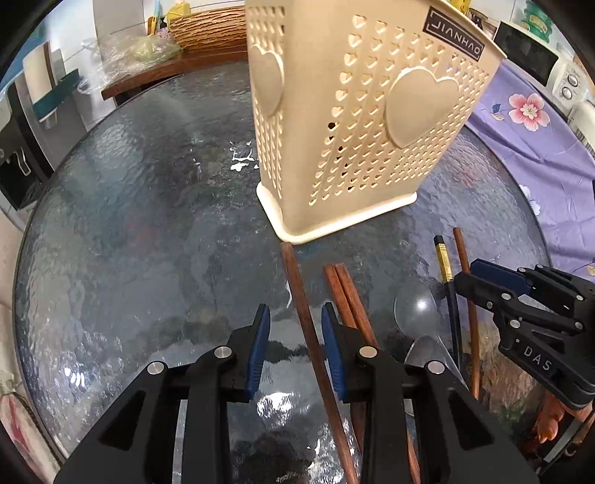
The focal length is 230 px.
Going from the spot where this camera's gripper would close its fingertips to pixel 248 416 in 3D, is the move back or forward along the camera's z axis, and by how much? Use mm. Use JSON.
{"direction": "back", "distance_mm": 28}

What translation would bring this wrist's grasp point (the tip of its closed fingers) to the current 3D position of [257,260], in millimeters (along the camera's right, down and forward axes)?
(-26, -28, 19)

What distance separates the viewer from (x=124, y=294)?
127 mm

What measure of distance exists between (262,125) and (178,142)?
157mm

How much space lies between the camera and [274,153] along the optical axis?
0.352 ft

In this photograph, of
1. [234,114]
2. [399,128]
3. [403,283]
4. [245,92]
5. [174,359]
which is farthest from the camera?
[245,92]

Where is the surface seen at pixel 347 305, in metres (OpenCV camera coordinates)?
(0.030, 0.033, 0.132)

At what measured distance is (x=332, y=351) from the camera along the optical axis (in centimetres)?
8.9

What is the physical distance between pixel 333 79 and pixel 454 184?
0.233 meters

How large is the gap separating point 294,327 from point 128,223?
0.159 metres

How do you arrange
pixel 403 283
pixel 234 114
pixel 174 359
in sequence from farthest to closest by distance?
pixel 234 114 → pixel 403 283 → pixel 174 359

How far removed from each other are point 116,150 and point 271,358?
0.299m

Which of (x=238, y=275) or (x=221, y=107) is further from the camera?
(x=221, y=107)

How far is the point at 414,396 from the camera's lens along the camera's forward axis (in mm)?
62

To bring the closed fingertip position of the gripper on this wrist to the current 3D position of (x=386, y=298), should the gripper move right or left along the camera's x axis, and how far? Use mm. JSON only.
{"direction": "right", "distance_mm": 60}

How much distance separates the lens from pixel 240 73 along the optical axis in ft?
1.048

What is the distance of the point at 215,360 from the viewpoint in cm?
7.5

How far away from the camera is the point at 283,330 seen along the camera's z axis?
12.9 centimetres

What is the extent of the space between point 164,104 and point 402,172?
1.148 feet

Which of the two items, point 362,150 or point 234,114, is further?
point 234,114

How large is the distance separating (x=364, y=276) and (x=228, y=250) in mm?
94

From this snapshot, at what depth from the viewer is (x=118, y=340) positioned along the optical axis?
0.366 feet

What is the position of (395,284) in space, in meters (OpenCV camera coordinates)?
(0.069, 0.024, 0.149)

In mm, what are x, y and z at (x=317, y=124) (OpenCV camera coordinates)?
(8, -47, 76)

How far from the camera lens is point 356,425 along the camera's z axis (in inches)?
4.03

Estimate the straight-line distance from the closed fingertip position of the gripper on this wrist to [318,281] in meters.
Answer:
0.025

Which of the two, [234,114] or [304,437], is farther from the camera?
[234,114]
